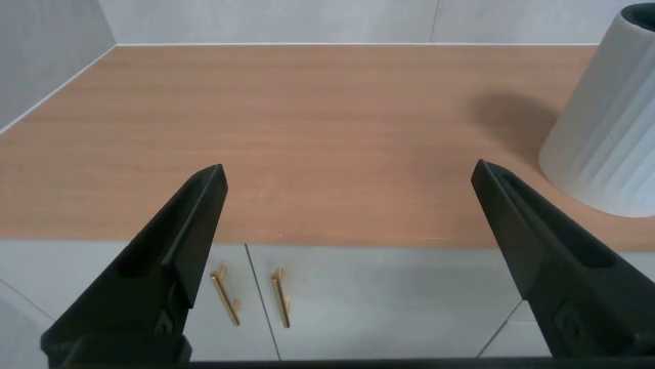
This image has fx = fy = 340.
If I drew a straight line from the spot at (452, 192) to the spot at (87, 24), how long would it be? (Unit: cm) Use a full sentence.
The straight-line distance between the spot at (452, 192) and the spot at (87, 24) is 85.9 centimetres.
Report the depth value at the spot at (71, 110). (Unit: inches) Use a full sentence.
The spot at (71, 110) is at a depth of 23.5 inches.
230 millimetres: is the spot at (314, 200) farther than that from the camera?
yes
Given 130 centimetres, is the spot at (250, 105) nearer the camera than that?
yes
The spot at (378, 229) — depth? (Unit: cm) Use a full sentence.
The estimated depth of the spot at (378, 229) from the camera is 38.8 centimetres.
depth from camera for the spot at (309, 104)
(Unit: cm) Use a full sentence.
The spot at (309, 104) has a depth from the camera of 60.4 centimetres.
